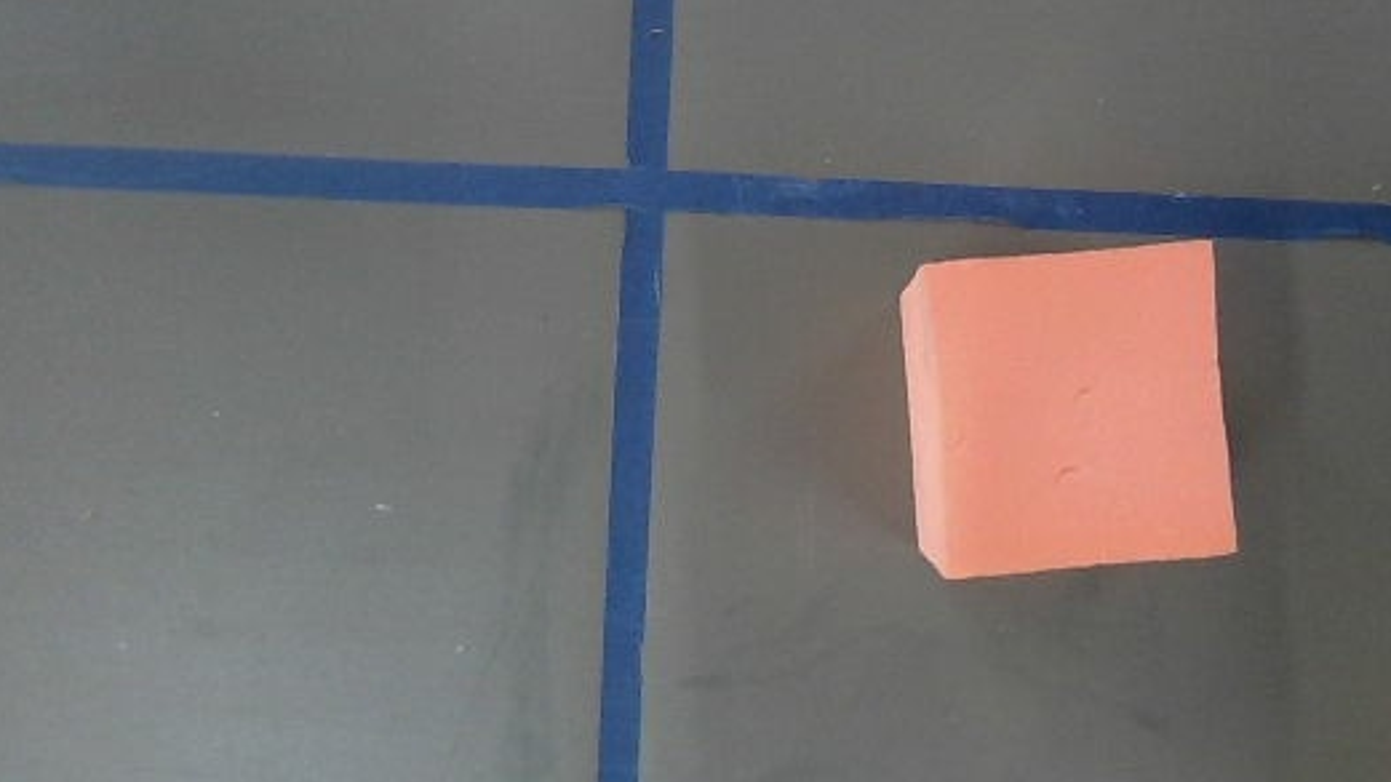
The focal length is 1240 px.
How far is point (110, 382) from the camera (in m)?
0.30
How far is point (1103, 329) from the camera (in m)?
0.24
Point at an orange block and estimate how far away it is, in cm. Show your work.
Position in the image: (1066, 409)
Edge pixels: (1054, 255), (1079, 564)
Size in the image = √((1079 - 1054)² + (564 - 255)²) = 310 px
Physical size ≈ 6.0 cm
Distance = focal length · physical size / size in the image = 1240 · 6.0 / 310 = 24.0 cm
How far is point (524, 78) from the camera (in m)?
0.29
